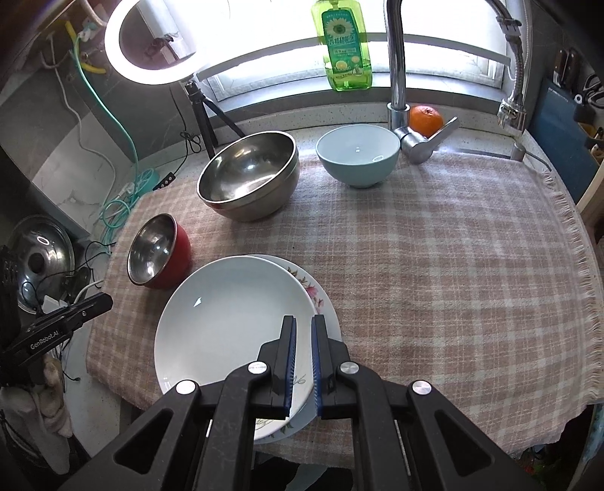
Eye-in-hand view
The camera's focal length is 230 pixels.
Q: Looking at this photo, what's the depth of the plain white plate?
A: About 242 mm
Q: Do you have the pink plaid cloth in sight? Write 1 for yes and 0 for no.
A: 1
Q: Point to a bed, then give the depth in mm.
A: This photo doesn't show any bed.
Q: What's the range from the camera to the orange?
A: About 336 mm
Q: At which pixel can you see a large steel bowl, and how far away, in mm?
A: (249, 176), 325 mm
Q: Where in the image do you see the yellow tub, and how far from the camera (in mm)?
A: I don't see the yellow tub anywhere in the frame.
